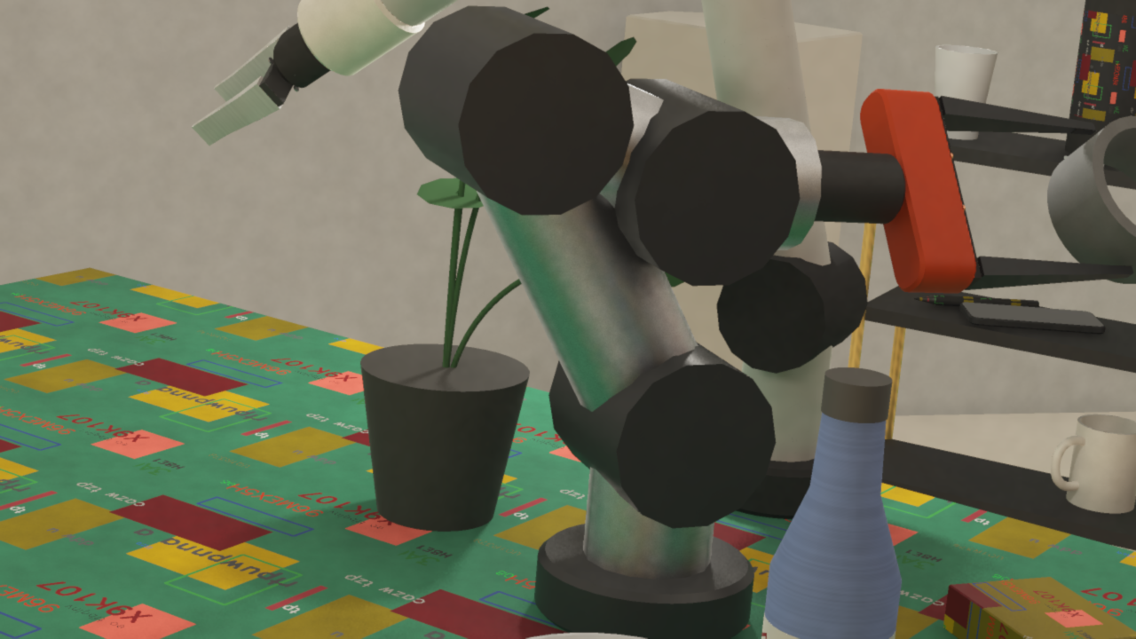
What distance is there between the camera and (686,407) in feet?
4.002

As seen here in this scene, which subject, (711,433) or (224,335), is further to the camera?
(224,335)

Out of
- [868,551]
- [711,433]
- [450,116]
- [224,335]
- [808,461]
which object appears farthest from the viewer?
[224,335]

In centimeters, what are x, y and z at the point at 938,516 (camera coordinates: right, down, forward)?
(25.6, 13.6, 151.9)

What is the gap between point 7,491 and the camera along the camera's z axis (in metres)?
1.418

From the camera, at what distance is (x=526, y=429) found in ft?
5.370

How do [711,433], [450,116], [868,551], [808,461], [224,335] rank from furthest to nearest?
[224,335] → [808,461] → [711,433] → [450,116] → [868,551]

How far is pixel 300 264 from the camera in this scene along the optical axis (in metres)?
4.225

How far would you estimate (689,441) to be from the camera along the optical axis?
1.226m

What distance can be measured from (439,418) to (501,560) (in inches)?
3.80

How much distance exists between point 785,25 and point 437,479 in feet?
1.236

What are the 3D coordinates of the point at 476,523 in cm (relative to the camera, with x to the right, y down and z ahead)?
(-5.9, 13.1, 142.0)

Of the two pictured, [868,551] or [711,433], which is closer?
[868,551]

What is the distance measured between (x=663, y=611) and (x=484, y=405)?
0.210 meters

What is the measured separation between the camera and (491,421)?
1390mm

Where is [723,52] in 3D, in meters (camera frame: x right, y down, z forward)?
(0.103, -0.176, 1.457)

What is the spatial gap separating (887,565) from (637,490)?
262 millimetres

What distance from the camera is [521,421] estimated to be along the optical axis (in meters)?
1.655

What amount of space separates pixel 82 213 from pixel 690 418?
9.904ft

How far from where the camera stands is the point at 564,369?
1252 mm

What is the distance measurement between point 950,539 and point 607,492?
1.049 feet

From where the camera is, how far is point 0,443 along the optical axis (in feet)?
4.950

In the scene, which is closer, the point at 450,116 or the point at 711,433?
the point at 450,116
